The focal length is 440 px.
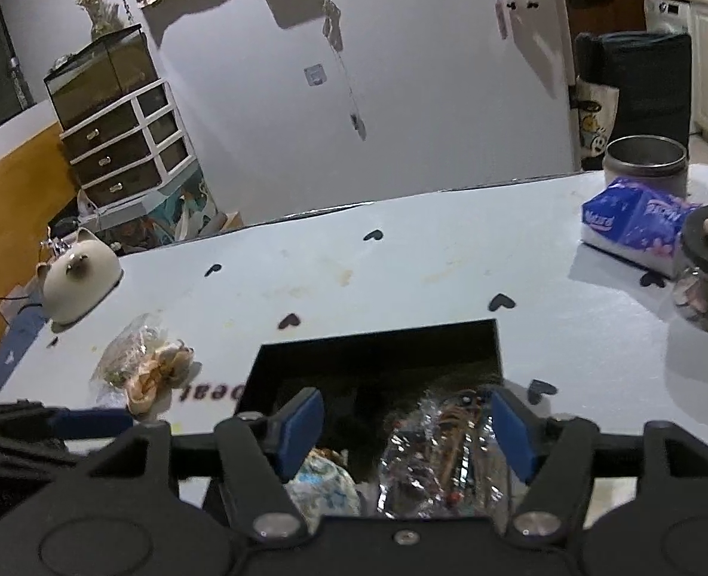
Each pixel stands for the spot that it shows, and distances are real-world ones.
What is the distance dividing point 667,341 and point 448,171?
1.013 meters

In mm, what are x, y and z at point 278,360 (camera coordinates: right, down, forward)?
(-67, 63, 387)

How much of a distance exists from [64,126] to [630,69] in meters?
1.729

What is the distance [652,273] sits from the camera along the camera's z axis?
1.265 feet

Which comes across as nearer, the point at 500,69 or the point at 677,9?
the point at 500,69

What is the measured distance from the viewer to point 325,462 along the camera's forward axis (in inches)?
12.05

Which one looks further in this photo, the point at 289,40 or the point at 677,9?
the point at 677,9

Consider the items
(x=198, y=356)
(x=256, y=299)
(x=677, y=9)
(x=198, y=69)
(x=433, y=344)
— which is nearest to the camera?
(x=433, y=344)

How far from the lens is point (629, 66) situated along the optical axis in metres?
0.963

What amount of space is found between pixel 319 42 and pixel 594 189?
89.1 centimetres

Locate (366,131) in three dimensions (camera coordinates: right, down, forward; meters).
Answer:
(0.029, -0.453, 1.236)

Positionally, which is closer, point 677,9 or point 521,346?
point 521,346

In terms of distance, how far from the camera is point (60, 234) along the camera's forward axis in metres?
1.292

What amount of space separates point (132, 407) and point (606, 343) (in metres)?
0.496

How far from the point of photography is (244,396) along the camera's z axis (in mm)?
343

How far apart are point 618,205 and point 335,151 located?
1006 mm

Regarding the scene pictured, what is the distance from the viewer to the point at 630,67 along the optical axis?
96.5 centimetres

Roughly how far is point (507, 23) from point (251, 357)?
1.018 metres

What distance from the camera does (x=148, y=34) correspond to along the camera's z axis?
1.134m

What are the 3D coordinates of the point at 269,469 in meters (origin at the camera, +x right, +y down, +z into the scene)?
(-0.015, 0.031, 0.072)

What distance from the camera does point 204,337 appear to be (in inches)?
21.57

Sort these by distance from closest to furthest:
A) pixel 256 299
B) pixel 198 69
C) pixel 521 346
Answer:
pixel 521 346, pixel 256 299, pixel 198 69

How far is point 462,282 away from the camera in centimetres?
47.4
